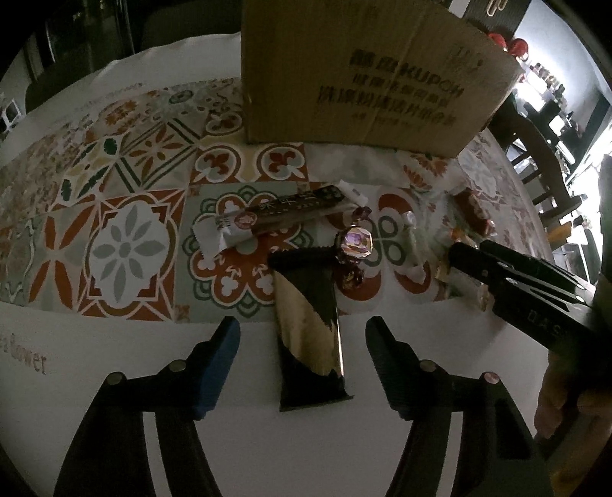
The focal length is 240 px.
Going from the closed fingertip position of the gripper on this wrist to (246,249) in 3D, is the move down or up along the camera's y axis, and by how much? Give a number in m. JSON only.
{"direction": "up", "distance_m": 0.041}

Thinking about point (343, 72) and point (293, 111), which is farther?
point (293, 111)

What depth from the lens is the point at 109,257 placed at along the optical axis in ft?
0.415

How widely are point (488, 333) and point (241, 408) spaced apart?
7.64 inches

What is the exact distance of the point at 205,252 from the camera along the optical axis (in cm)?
13.3

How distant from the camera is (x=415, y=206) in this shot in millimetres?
178

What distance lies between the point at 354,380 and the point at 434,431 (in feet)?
0.275

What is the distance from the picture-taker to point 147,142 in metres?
0.168

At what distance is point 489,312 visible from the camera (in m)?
0.153

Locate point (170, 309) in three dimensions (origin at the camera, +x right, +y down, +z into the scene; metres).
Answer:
(-0.080, 0.030, 0.123)

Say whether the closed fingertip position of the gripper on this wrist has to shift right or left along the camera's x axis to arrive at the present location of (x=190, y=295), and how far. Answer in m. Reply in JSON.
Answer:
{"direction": "left", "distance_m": 0.067}

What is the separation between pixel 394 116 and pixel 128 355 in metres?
0.260

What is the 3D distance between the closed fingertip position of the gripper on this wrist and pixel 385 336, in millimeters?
52

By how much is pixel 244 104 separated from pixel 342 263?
130mm

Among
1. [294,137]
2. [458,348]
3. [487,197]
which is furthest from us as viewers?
[487,197]

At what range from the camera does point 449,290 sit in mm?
154

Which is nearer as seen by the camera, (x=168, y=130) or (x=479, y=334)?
(x=479, y=334)

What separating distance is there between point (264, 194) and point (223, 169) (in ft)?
0.136

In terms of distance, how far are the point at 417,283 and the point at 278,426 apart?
0.425 feet

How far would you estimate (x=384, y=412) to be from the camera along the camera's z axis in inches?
4.61

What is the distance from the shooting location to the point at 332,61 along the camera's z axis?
10.8 centimetres

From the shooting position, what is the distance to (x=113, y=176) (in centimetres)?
15.0

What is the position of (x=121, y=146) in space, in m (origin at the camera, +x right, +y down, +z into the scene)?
(-0.184, -0.115, 0.164)

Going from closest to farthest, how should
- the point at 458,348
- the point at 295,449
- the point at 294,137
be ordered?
the point at 295,449, the point at 458,348, the point at 294,137

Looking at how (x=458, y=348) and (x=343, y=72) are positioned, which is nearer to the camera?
(x=343, y=72)

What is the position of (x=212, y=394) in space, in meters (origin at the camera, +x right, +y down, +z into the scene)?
(-0.033, 0.049, 0.071)

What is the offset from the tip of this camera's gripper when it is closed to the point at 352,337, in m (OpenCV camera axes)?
(0.029, 0.011, 0.002)
